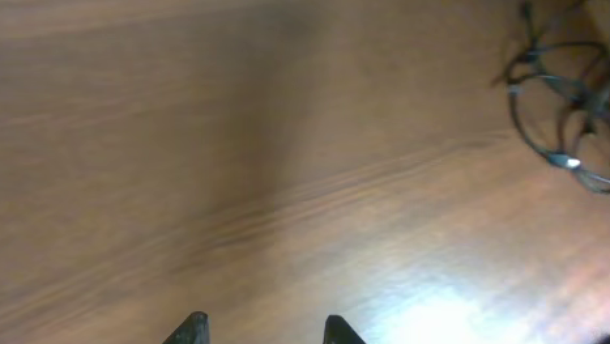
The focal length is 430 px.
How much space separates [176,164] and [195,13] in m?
0.189

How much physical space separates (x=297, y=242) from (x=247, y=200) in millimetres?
72

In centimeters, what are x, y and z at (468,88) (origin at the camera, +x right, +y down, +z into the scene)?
(24.3, -12.5, 65.6)

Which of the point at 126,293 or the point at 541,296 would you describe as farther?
the point at 541,296

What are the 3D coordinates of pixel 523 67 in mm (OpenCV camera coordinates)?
(357, -171, 726)

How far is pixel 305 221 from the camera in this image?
1.564 feet

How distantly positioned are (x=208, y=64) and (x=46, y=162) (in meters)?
0.202

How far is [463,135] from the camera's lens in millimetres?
620

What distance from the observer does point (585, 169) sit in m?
0.715

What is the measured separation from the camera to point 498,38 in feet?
2.367

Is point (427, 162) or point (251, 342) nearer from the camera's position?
point (251, 342)

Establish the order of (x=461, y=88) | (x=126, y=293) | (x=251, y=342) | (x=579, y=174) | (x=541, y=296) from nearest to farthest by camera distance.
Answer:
(x=126, y=293) → (x=251, y=342) → (x=541, y=296) → (x=461, y=88) → (x=579, y=174)

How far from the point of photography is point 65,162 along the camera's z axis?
390 millimetres

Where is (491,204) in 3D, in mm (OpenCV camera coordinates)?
(257, 46, 604)

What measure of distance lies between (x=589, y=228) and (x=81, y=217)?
711 millimetres

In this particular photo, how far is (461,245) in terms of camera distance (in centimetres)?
56.1

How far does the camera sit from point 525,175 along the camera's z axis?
0.650m

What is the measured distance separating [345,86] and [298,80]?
0.066 metres

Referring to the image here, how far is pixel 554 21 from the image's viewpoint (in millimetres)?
804

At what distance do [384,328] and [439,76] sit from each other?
368 mm

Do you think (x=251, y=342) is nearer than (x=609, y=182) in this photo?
Yes

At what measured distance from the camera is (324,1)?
1.927 ft

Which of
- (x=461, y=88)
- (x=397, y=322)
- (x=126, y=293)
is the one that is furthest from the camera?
(x=461, y=88)
